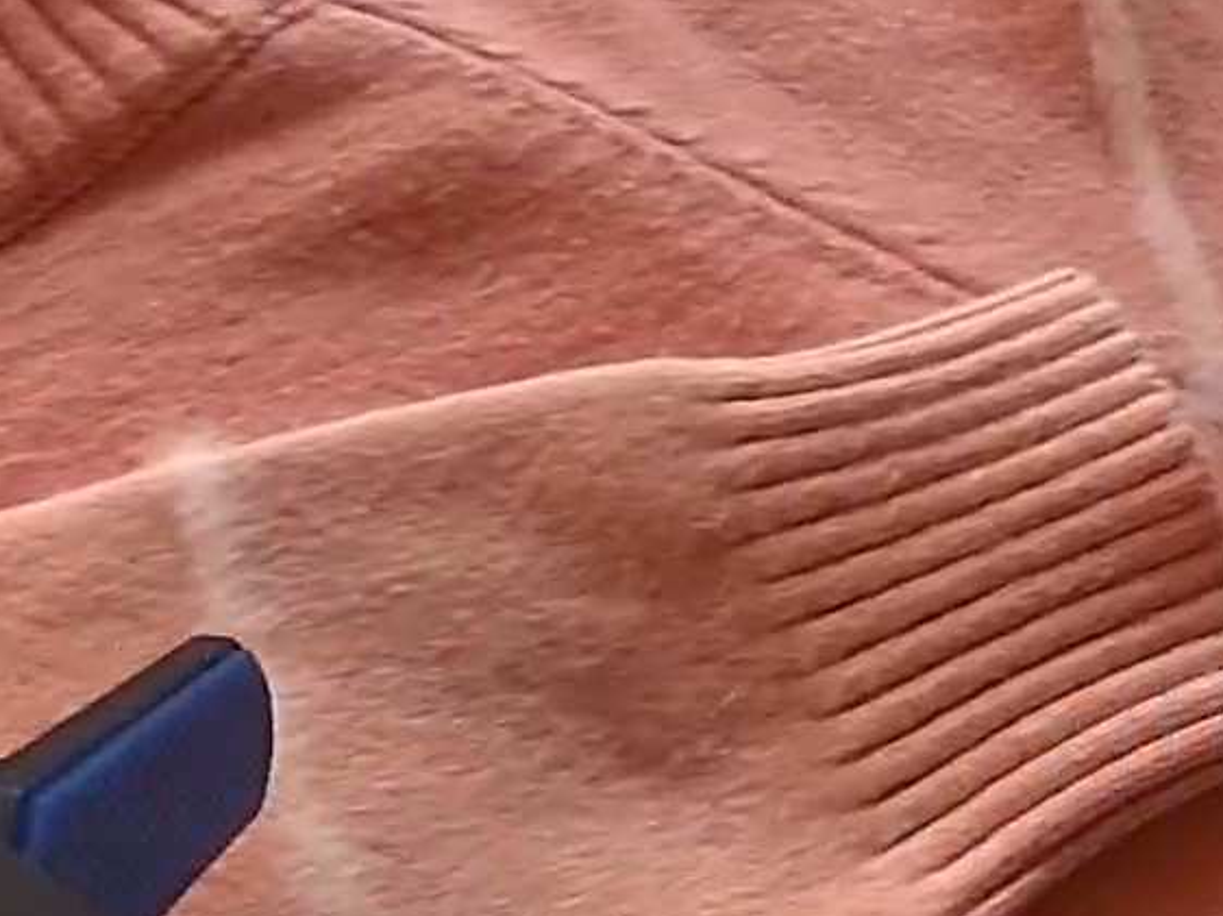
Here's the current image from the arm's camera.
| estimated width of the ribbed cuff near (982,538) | 5.9 cm |
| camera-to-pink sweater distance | 20.3 cm |
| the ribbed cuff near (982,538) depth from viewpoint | 20.1 cm |
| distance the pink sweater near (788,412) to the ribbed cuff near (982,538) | 2.9 cm |
